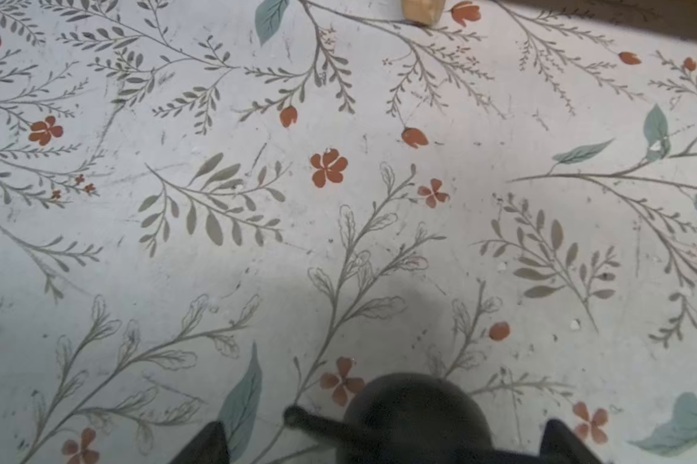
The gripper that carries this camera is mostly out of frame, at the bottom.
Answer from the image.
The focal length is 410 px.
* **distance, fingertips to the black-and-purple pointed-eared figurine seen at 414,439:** 1.1 centimetres
